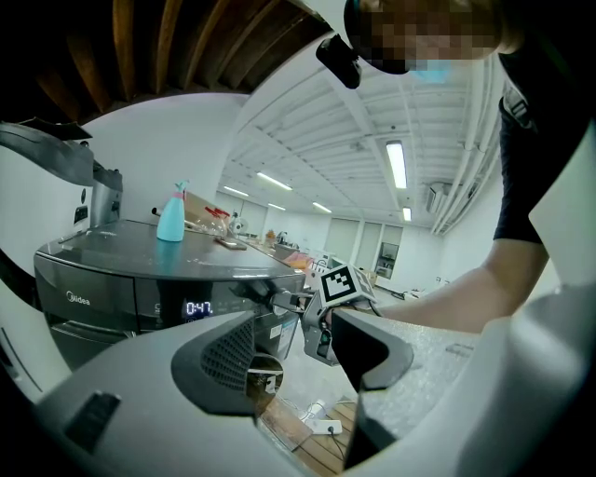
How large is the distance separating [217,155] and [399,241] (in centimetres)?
572.2

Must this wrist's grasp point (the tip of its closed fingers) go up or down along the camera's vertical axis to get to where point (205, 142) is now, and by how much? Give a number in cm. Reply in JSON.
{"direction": "up", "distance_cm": 115.3}

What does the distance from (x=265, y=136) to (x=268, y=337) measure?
301.8cm

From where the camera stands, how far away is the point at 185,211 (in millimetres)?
1119

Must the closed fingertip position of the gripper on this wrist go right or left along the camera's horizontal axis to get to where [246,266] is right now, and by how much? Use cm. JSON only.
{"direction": "left", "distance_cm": 13.0}

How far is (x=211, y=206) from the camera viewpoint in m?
1.41

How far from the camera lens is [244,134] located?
2.05 meters

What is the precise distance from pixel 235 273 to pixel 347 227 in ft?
17.52

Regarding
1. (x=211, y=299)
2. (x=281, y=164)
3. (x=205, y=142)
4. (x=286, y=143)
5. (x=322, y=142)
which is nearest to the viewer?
(x=211, y=299)

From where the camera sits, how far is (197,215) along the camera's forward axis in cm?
123.1

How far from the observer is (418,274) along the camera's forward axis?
3863mm

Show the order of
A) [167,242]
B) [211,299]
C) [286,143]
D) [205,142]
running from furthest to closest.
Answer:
[286,143], [205,142], [167,242], [211,299]

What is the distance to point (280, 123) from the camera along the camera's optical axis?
6.276 ft

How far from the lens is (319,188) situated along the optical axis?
4342mm

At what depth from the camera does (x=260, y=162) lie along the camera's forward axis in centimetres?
353.4

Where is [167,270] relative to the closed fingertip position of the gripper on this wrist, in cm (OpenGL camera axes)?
(-21.6, 0.2, -6.5)

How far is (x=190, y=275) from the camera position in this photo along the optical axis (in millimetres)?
192

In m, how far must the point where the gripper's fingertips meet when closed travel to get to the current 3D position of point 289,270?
0.29

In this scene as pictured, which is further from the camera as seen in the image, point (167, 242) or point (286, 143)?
point (286, 143)

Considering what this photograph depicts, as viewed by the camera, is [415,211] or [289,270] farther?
[415,211]

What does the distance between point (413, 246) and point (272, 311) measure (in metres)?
5.67

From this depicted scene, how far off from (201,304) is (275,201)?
221.76 inches

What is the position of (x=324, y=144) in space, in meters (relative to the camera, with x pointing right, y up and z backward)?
(0.488, 1.627, -2.118)

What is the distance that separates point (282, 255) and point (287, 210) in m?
2.12

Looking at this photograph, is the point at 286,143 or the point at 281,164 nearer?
the point at 286,143

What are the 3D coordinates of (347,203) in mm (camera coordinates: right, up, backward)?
(1855, 1279, -4774)

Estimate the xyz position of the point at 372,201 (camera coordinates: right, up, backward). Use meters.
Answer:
(2.511, 1.225, -4.160)
